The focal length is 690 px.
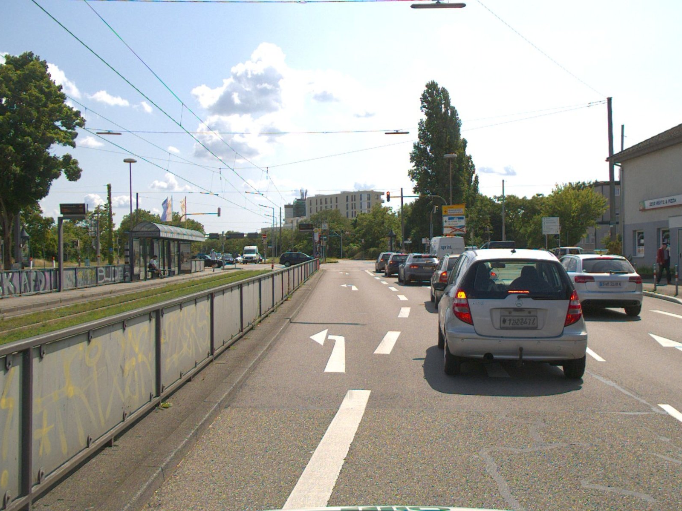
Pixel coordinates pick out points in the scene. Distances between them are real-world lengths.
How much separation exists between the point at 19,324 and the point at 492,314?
13.1 meters

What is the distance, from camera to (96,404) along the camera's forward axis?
15.7 feet

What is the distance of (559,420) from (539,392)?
1.36 metres

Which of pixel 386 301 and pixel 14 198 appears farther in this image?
pixel 14 198

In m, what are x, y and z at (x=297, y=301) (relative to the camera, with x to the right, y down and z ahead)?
(-1.27, 1.29, 20.19)

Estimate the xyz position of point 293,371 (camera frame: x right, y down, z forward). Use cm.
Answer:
(-61, 142, 890)

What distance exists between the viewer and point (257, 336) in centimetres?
1188

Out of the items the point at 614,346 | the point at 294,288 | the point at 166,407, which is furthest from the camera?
the point at 294,288

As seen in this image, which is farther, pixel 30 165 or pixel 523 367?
pixel 30 165

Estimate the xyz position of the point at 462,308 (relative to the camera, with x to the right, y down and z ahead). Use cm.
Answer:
(145, 60, 816)

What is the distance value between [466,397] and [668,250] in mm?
25482

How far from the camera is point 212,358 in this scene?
28.7 ft

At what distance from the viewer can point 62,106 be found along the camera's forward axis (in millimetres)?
44658

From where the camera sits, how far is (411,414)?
6723 mm

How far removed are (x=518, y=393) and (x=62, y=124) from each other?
4357 cm

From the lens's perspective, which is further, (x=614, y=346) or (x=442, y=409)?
(x=614, y=346)

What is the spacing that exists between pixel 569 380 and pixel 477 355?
1242mm

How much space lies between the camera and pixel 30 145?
133 feet

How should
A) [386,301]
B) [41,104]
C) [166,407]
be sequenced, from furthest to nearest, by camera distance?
1. [41,104]
2. [386,301]
3. [166,407]

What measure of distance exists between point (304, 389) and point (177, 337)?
155 cm

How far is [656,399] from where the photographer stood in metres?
7.34

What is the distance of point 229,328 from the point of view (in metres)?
10.2

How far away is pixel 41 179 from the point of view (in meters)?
44.5
